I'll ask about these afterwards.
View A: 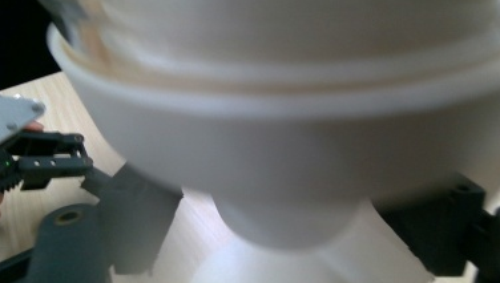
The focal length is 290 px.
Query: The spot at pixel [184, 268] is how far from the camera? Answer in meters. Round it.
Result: 0.21
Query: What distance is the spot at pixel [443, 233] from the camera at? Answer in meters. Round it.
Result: 0.07
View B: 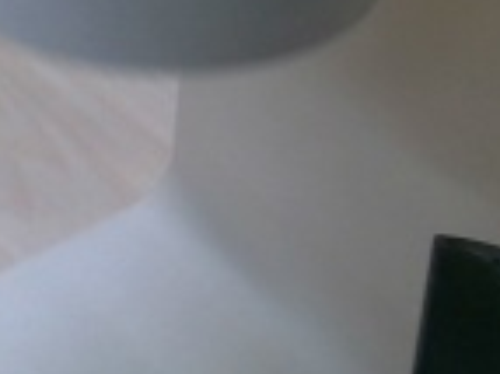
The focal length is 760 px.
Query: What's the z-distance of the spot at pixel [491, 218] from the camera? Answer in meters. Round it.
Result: 0.14
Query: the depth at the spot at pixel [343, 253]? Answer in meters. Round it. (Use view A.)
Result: 0.20
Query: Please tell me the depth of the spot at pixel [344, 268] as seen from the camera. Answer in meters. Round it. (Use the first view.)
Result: 0.19
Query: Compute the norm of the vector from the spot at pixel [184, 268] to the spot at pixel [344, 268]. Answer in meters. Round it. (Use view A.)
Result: 0.11
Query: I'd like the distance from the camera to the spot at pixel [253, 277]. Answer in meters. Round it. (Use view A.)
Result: 0.19
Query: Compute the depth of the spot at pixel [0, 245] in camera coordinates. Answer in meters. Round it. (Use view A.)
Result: 0.23
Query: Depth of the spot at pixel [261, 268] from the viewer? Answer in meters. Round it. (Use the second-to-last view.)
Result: 0.20
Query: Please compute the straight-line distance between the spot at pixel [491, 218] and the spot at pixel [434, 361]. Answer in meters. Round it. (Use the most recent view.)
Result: 0.05
